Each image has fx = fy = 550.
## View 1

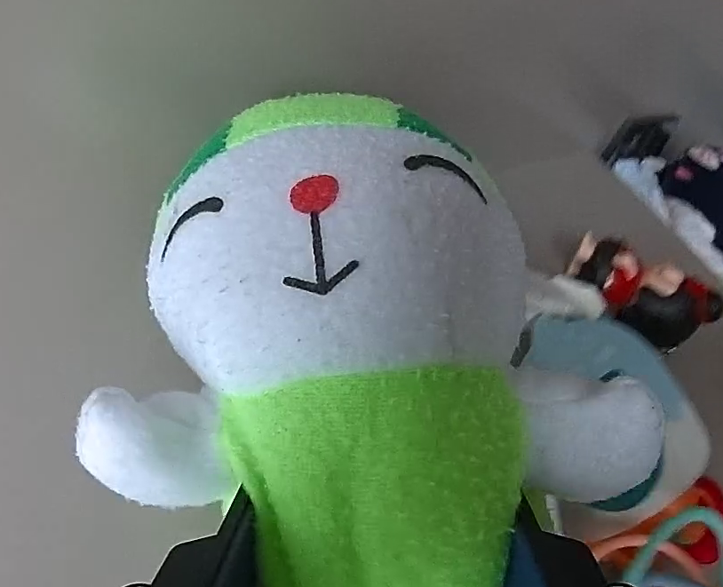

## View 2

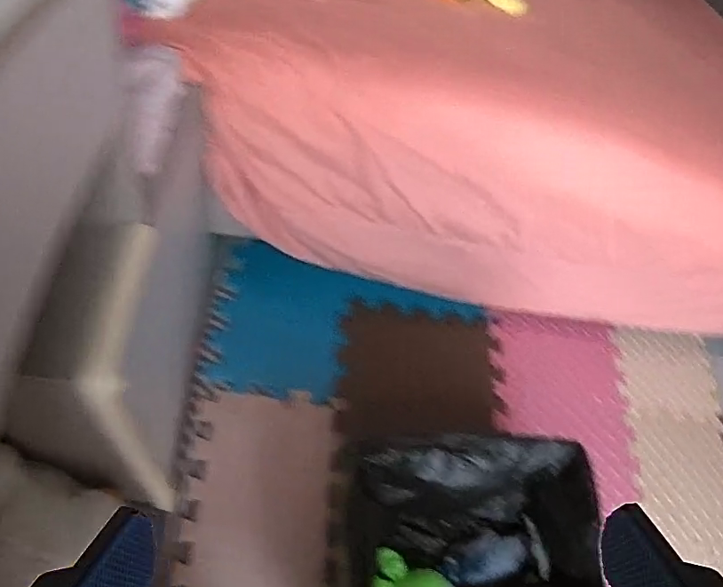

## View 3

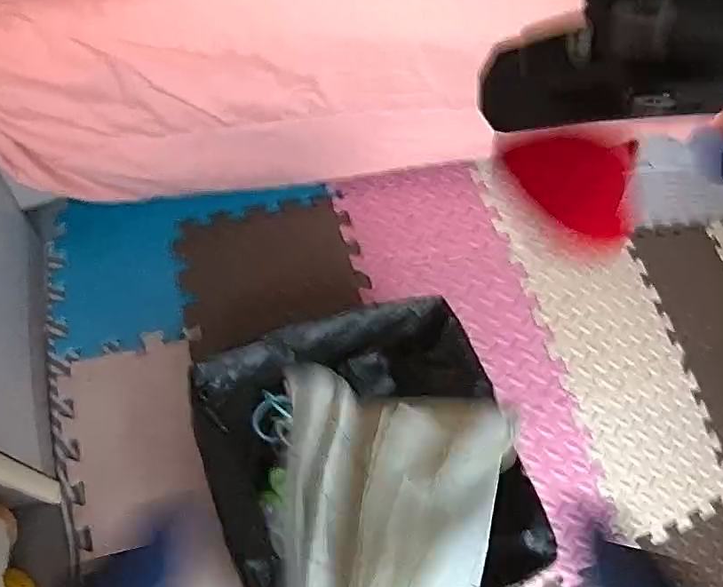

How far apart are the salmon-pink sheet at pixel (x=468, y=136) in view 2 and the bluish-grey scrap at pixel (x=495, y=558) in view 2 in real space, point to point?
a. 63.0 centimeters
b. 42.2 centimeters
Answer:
a. 63.0 centimeters
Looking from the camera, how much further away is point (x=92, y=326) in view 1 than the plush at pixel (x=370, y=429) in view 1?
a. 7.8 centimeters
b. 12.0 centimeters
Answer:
b. 12.0 centimeters
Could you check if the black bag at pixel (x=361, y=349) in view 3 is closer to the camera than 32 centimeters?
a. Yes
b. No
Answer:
b. No
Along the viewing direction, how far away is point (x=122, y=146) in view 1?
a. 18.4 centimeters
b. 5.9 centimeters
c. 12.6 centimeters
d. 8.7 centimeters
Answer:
a. 18.4 centimeters
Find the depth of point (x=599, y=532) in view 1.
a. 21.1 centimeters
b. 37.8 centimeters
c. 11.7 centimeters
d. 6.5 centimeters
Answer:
a. 21.1 centimeters
